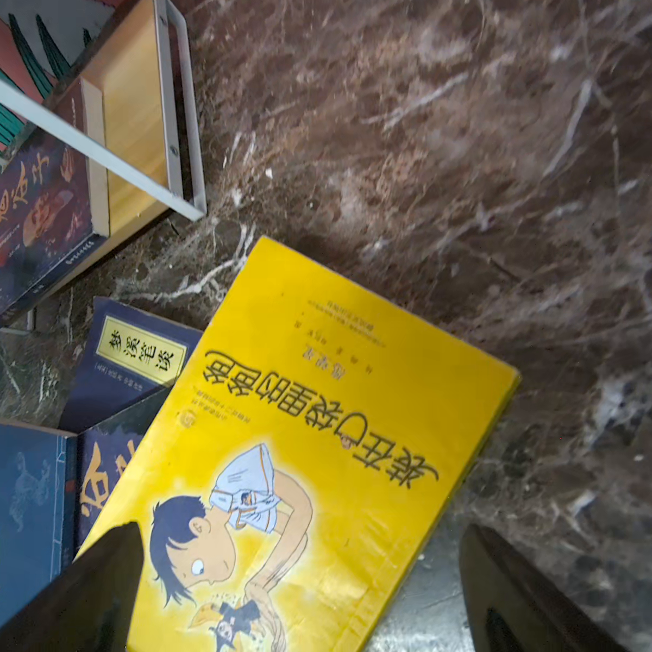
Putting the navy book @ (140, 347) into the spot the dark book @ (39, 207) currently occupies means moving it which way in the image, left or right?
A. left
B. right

A.

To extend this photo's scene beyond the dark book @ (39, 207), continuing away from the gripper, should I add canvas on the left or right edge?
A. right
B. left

B.

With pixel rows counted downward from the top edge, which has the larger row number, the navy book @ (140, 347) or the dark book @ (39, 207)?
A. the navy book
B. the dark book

A.

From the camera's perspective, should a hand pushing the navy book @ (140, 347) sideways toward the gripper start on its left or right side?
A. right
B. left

B.

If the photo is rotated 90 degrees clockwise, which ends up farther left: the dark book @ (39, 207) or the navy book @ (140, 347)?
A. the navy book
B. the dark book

A.

